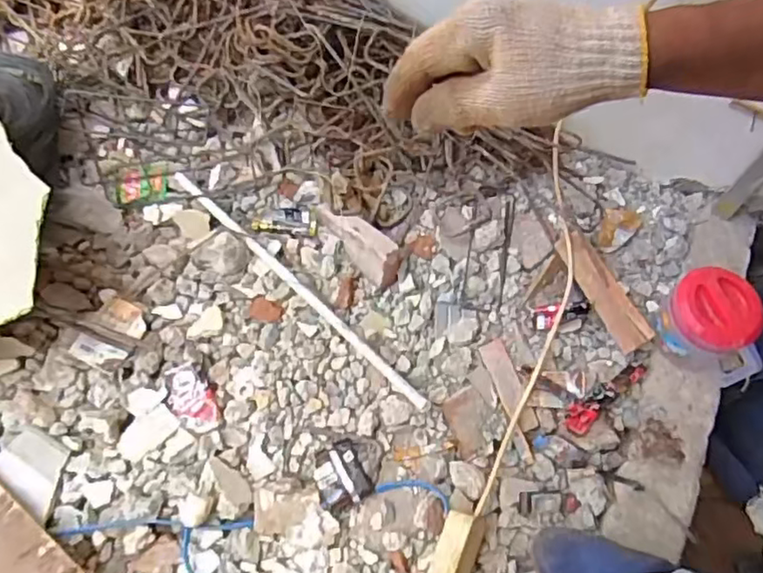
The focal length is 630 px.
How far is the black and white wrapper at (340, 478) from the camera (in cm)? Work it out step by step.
Edge pixels: (325, 449), (354, 504)
Physical span ≈ 9.4 cm
Apparent span = √((354 - 325)² + (504 - 449)²) = 62 px
Distance = focal length · physical span / apparent span = 630 · 9.4 / 62 = 95.5 cm
